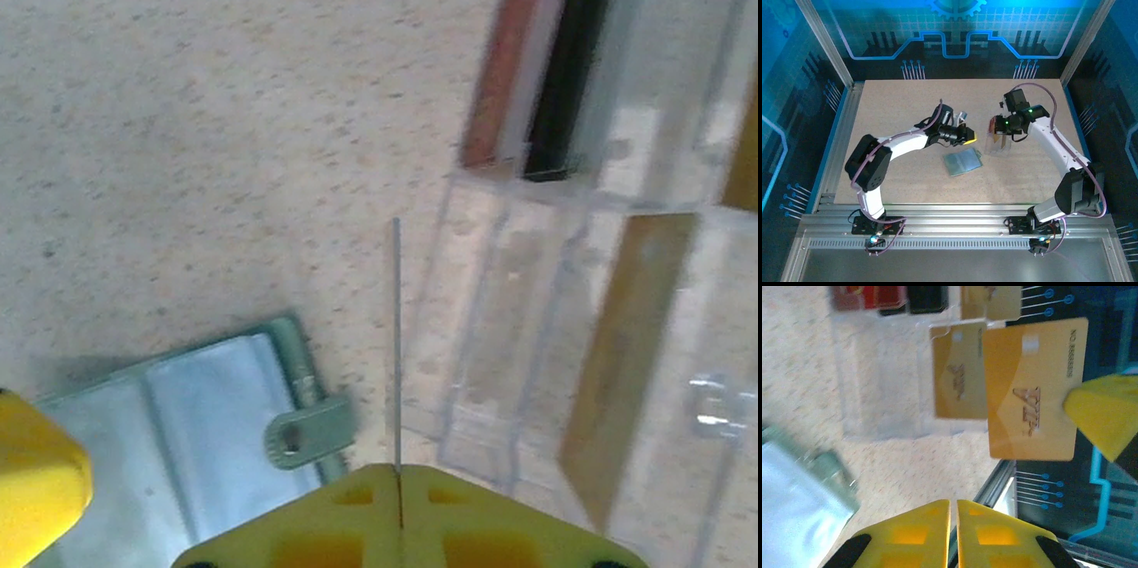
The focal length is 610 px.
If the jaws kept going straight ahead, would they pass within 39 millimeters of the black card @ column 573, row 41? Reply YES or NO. NO
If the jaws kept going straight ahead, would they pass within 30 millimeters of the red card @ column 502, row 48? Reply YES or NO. NO
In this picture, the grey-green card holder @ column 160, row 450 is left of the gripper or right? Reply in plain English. To center on the grey-green card holder @ column 160, row 450, the arm must translate left.
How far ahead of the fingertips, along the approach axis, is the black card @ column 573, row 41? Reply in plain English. Only counting the approach direction, the black card @ column 573, row 41 is forward of the fingertip plane by 133 millimeters.
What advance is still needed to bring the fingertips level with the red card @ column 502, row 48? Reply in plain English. Along where the gripper points, the separation between its tips and the red card @ column 502, row 48 is 173 millimeters.
